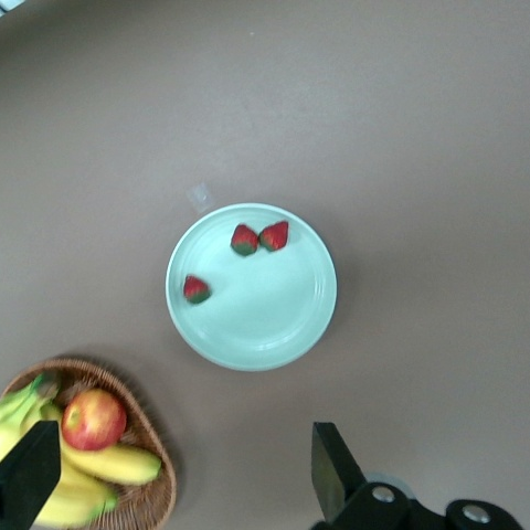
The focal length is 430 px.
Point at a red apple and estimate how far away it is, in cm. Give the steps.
Position in the image: (93, 420)
Edge pixels: (62, 420), (127, 420)
Span in pixels = 127 − 62 = 65 px
Actual span ≈ 7.9 cm
Distance from the camera = focal length × actual span ÷ span in pixels = 430 × 7.9 ÷ 65 = 52.3 cm
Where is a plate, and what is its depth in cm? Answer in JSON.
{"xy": [272, 310], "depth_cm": 51.8}
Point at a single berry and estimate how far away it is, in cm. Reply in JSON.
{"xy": [198, 289], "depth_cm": 50.6}
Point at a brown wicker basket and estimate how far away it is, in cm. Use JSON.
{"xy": [147, 500], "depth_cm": 58.6}
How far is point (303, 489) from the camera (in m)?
0.564
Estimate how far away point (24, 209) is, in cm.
53.6
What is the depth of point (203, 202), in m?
0.508
